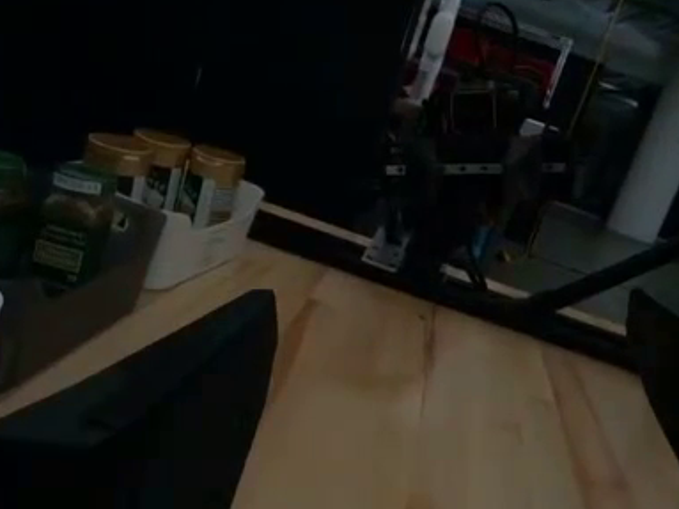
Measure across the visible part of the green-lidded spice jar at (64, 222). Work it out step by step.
Actual span ≈ 6.3 cm
Opposite edges: (41, 218), (108, 232)
Span in pixels = sqrt((108 - 41)^2 + (232 - 218)^2) = 68 px
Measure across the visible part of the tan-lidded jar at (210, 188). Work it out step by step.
Actual span ≈ 5.5 cm
Opposite edges: (185, 182), (235, 195)
Span in pixels = sqrt((235 - 185)^2 + (195 - 182)^2) = 52 px
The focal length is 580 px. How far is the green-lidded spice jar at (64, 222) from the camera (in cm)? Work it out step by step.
Depth = focal length * actual span / span in pixels = 580 * 6.3 / 68 = 53.7 cm
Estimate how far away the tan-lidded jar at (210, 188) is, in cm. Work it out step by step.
Depth = focal length * actual span / span in pixels = 580 * 5.5 / 52 = 61.3 cm
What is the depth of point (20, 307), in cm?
34.0
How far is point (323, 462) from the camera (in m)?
0.39
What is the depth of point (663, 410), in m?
0.10
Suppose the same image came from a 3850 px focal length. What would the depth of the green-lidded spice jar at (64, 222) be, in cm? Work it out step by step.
Depth = focal length * actual span / span in pixels = 3850 * 6.3 / 68 = 356.7 cm
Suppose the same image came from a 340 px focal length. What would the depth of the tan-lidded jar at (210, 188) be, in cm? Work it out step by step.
Depth = focal length * actual span / span in pixels = 340 * 5.5 / 52 = 36.0 cm
